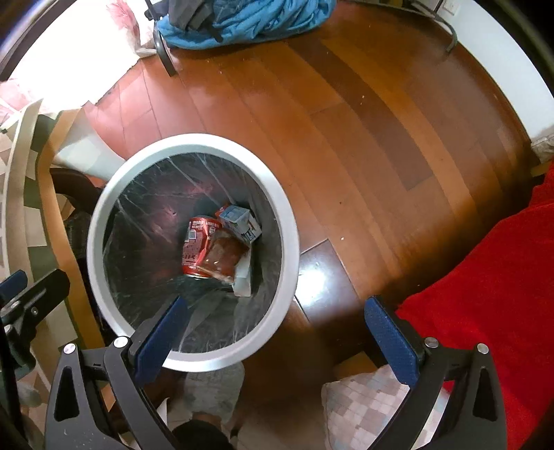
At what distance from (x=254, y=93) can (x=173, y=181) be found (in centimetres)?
39.2

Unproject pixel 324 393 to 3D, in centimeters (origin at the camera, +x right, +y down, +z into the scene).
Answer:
(7.4, 23.7, 24.9)

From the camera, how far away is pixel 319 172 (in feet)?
1.488

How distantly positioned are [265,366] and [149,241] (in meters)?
0.361

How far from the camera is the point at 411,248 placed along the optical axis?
0.430 meters

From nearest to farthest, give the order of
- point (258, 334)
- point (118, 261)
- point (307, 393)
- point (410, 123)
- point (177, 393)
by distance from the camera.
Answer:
point (258, 334) < point (118, 261) < point (177, 393) < point (307, 393) < point (410, 123)

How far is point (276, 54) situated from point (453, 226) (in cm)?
72.6

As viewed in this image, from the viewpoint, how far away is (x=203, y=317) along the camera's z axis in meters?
0.274

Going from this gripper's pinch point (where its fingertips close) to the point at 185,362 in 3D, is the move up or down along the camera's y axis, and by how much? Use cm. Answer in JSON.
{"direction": "down", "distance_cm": 8.9}

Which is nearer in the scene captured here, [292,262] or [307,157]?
[292,262]

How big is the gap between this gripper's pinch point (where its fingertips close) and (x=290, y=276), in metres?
0.046

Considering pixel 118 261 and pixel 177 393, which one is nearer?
pixel 118 261

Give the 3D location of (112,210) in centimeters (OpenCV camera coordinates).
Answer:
(-19.7, -3.0, 20.3)

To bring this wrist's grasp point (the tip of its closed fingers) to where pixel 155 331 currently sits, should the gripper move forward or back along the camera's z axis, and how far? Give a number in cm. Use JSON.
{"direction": "back", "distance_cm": 5.8}

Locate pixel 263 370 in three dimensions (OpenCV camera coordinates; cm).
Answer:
(-2.6, 31.1, 42.0)

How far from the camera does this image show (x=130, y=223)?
23.7cm

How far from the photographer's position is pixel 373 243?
43.6 centimetres

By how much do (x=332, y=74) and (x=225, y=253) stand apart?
22.58 inches

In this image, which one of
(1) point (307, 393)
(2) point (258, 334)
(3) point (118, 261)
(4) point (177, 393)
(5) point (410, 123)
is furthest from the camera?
(5) point (410, 123)

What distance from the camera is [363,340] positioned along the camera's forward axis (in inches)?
16.45

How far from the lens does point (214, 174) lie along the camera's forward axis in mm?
247

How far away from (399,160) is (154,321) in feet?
1.862

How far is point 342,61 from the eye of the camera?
480 mm

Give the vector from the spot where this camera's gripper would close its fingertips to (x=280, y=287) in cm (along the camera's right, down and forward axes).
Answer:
(0.4, 0.7, 4.5)

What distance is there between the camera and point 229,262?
0.343 metres

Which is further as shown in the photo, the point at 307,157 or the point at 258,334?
the point at 307,157

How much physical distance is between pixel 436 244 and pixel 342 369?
0.386 meters
